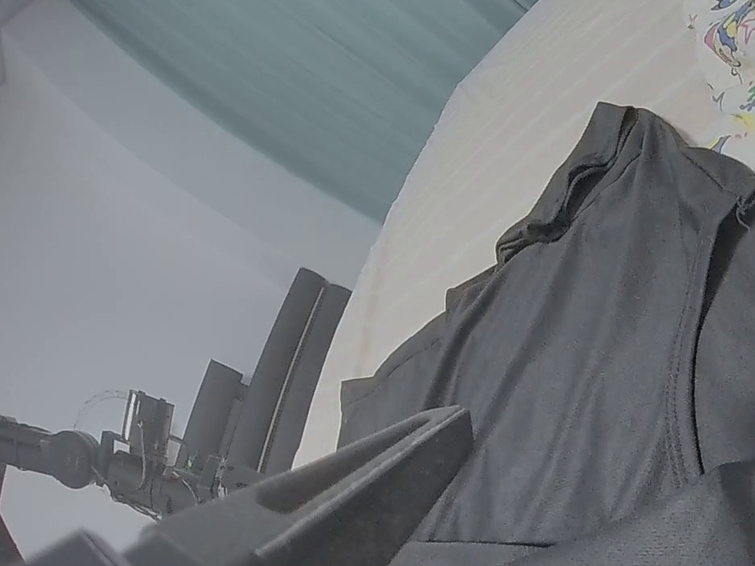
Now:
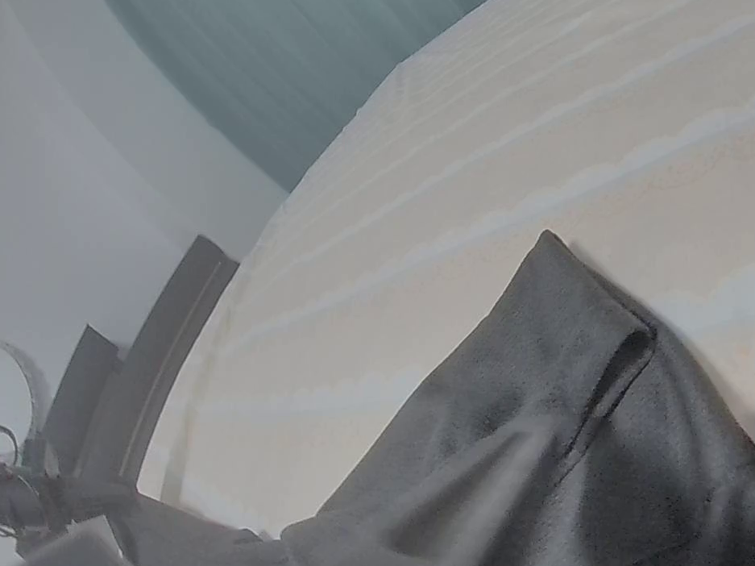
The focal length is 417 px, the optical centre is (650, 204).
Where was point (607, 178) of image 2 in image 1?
[624, 81]
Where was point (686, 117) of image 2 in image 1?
[651, 49]
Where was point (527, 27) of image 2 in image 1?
[564, 29]
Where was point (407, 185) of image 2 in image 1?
[518, 131]
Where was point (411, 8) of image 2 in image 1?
[453, 37]
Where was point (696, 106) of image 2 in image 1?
[655, 43]
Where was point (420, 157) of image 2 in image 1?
[520, 117]
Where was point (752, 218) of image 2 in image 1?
[671, 72]
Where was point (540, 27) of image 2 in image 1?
[573, 28]
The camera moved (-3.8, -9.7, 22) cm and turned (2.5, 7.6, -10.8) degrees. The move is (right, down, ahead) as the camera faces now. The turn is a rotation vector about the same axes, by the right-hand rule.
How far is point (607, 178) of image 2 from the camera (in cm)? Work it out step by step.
In image 1: (624, 81)
Lens distortion: small
Without the rotation = (624, 81) rotated by (-2.5, -7.6, 10.8) degrees = (591, 91)
Shift in y = 91 − 178 = -87 px
Pixels from centre = 91 − 204 = -113 px
Depth = (focal length × move down − pixels from centre × move ahead) / shift = (417 × (-9.7) − (-113) × 22) / (-87) = (-4044.9 − (-2486)) / (-87) = -1558.9 / (-87) = 17.9 cm
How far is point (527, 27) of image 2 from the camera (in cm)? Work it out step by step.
In image 1: (564, 29)
Lens distortion: too large to triangulate
Estimated depth ≈ 45.5 cm
